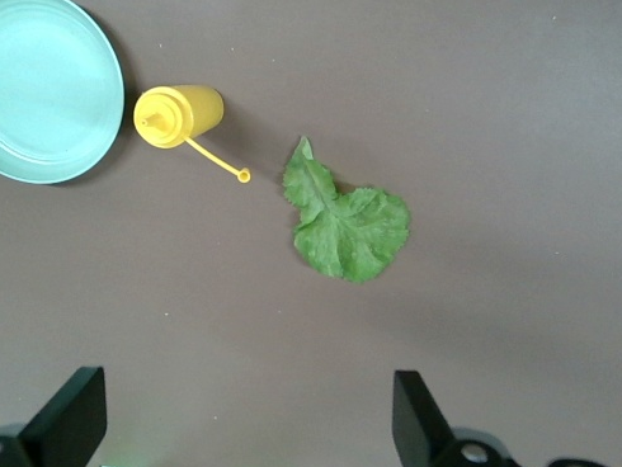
<question>Sweeping across the picture rightward, which of the green lettuce leaf or the yellow squeeze bottle at (x=172, y=114) gets touched first?</question>
<answer>The yellow squeeze bottle</answer>
<question>As the camera sees it, on which side, left or right, is the yellow squeeze bottle at (x=172, y=114) free to be touched without a sideways swipe also catching the green lettuce leaf?</question>
<answer>Left</answer>
